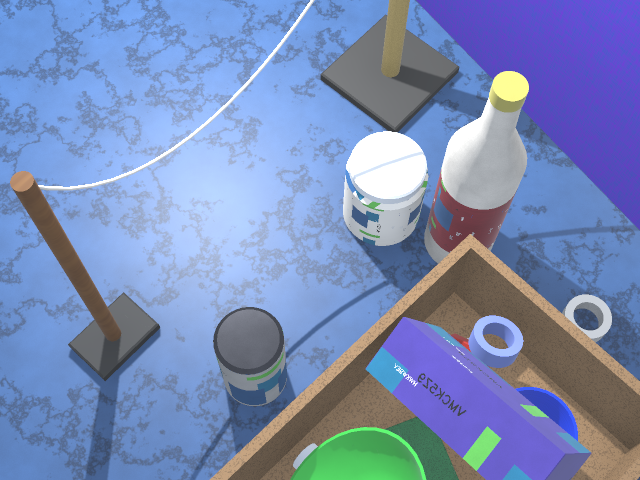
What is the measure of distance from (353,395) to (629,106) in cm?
57.2

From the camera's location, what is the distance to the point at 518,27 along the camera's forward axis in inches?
52.50

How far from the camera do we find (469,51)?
1.486m

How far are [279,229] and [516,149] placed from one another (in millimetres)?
312

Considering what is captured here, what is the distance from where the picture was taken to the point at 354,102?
109.7 centimetres

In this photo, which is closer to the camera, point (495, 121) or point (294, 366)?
point (495, 121)

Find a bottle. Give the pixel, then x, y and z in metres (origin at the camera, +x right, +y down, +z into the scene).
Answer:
[480, 172], at (0.145, -0.061, 0.834)

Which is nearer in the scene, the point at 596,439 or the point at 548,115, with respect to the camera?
the point at 596,439

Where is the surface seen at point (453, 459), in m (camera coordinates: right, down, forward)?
(0.134, 0.221, 0.925)

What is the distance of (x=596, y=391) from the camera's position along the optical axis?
0.898m

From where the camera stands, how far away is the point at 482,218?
0.897 meters

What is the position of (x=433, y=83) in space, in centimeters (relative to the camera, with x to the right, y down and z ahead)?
(13.6, -18.7, 110.1)

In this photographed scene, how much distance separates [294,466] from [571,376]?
0.289 meters

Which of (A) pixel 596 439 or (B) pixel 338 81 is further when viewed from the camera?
(B) pixel 338 81

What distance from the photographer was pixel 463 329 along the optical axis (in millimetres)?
984

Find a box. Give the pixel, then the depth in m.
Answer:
(473, 407), 0.778 m

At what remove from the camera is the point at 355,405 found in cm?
94.8

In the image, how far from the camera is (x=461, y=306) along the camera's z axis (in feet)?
3.263

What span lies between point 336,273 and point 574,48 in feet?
1.647
